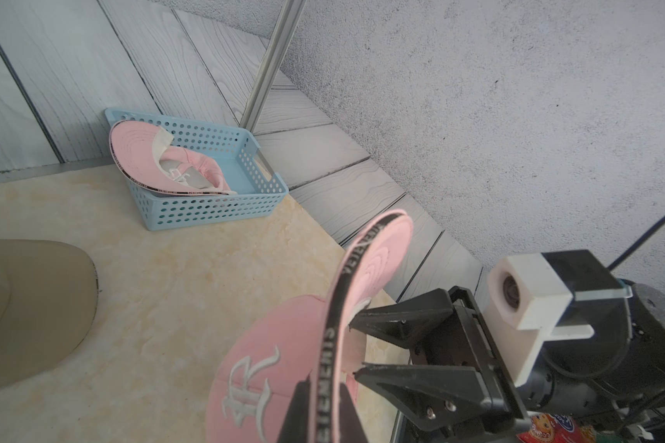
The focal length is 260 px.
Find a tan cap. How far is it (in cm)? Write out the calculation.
Pixel: (14, 290)
Opposite edges: (15, 240), (15, 380)
Apparent span = 380 - 240 = 140 px
Real span ≈ 16.4 cm
Distance = focal length · real span / apparent span = 260 · 16.4 / 140 = 30.5 cm
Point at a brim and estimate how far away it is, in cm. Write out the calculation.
Pixel: (45, 323)
Opposite edges: (10, 383), (30, 241)
Apparent span = √((30 - 10)² + (383 - 241)²) = 143 px
Real span ≈ 16.3 cm
Distance = focal length · real span / apparent span = 260 · 16.3 / 143 = 29.6 cm
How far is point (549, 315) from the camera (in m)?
0.133
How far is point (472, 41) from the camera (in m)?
0.504
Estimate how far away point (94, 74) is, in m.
0.399
